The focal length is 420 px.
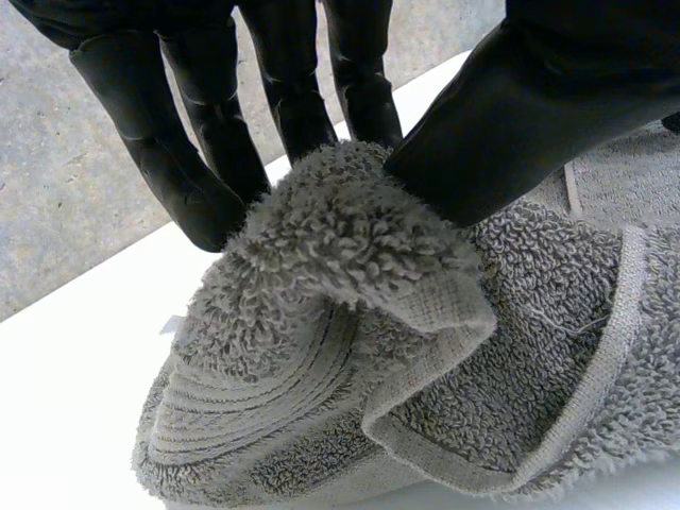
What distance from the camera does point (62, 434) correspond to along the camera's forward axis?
34.5 cm

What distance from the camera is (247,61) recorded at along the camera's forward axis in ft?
2.25

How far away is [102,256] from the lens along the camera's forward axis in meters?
0.63

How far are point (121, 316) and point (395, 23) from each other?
735 millimetres

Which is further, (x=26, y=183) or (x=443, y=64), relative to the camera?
(x=443, y=64)

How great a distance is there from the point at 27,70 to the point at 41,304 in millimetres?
309

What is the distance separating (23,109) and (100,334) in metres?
0.33

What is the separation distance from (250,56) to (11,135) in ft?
1.18

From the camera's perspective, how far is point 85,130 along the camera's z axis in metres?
0.58

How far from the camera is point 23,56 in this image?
528 mm

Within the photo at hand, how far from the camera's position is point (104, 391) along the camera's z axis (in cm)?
37.2

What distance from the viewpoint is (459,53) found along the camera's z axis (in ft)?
3.10

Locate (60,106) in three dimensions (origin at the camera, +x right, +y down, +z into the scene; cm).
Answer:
(-38.0, -20.6, 55.9)

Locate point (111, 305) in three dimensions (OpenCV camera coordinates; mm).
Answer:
(-278, 57, 502)

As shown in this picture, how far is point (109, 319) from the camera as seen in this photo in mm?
475

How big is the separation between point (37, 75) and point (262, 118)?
12.50 inches

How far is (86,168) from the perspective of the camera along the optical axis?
591mm

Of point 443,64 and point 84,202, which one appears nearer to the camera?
point 84,202

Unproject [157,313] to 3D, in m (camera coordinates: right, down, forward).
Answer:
(-0.198, 0.060, 0.449)

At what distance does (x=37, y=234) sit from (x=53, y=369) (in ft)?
0.80
